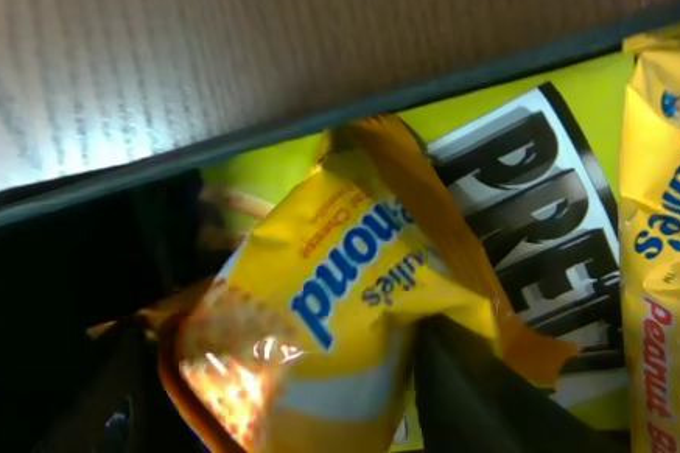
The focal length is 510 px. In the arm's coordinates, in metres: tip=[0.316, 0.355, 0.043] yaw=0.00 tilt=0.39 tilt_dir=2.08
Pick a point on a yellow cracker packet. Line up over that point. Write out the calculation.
Yellow cracker packet: pixel (310, 288)
Going straight down, the gripper lands at: (272, 355)
Gap right in the picture ~ 0.009 m
Gap up in the picture ~ 0.017 m
Picture right, in the arm's axes = (cos(yaw), sin(yaw)) = (cos(0.00), sin(0.00)) = (1.000, 0.000)
Picture up, in the arm's axes = (-sin(yaw), cos(yaw)) = (0.000, 1.000)
Move = gap right * picture right + gap up * picture up = 0.009 * (1.000, 0.000) + 0.017 * (0.000, 1.000) = (0.009, 0.017) m
New position = tip + move = (0.316, 0.355) + (0.009, 0.017) = (0.325, 0.372) m
Distance to move = sqrt(0.009**2 + 0.017**2) = 0.019 m
Lined up before the move (within 0.02 m)? 0.019 < 0.02, so yes
